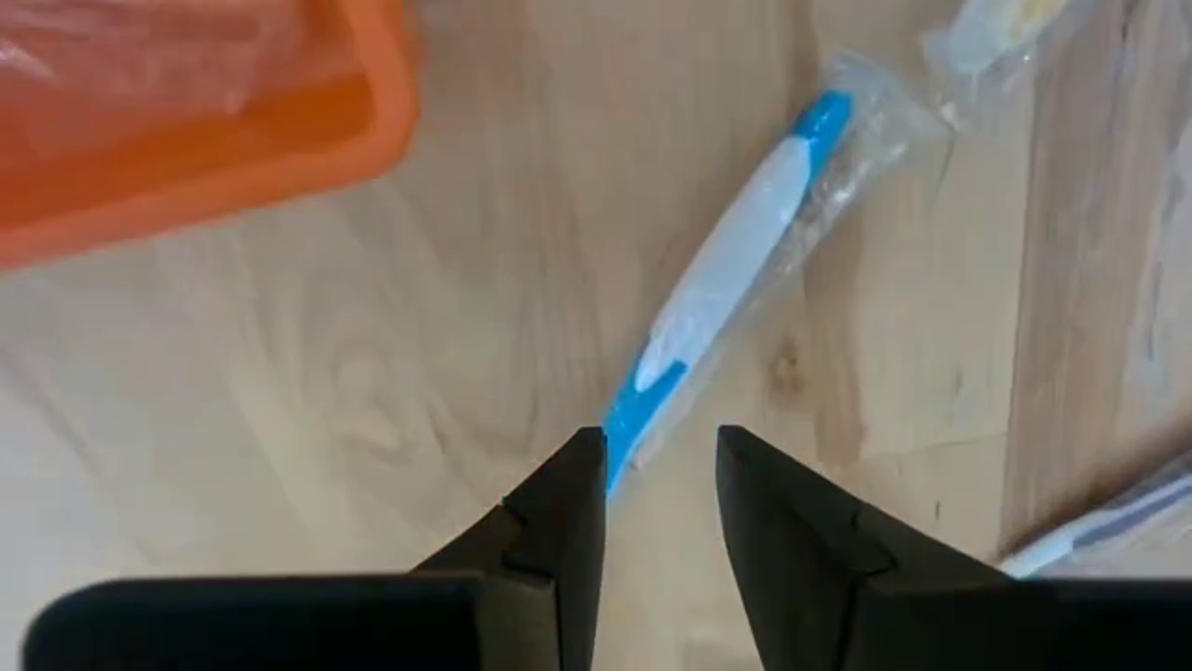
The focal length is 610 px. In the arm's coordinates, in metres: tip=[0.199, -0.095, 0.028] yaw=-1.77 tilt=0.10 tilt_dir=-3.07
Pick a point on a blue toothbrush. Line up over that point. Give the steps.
Blue toothbrush: at (723, 299)
Where the gripper would land: (641, 364)
Error right in the picture ≈ 0.017 m
Error up in the picture ≈ 0.017 m
Picture right, in the arm's axes = (cos(yaw), sin(yaw)) = (cos(-1.77), sin(-1.77)) = (-0.198, -0.980)
Picture up, in the arm's axes = (-sin(yaw), cos(yaw)) = (0.980, -0.198)
Move = error right × picture right + error up × picture up = 0.017 × (-0.198, -0.980) + 0.017 × (0.980, -0.198) = (0.013, -0.020) m
Target = tip + move = (0.199, -0.095) + (0.013, -0.020) = (0.212, -0.115) m
Distance to move = √(0.013² + (-0.020)²) = 0.024 m
Already lined up (within 0.02 m)? 0.024 ≥ 0.02, so no
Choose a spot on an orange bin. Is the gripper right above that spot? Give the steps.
Orange bin: at (203, 105)
Where the gripper would land: (641, 364)
Error right in the picture ≈ -0.085 m
Error up in the picture ≈ 0.056 m
Picture right, in the arm's axes = (cos(yaw), sin(yaw)) = (cos(-1.77), sin(-1.77)) = (-0.198, -0.980)
Picture up, in the arm's axes = (-sin(yaw), cos(yaw)) = (0.980, -0.198)
Move = error right × picture right + error up × picture up = -0.085 × (-0.198, -0.980) + 0.056 × (0.980, -0.198) = (0.072, 0.072) m
Target = tip + move = (0.199, -0.095) + (0.072, 0.072) = (0.271, -0.023) m
Distance to move = √(0.072² + 0.072²) = 0.102 m
Lined up (within 0.02 m)? 0.102 ≥ 0.02, so no
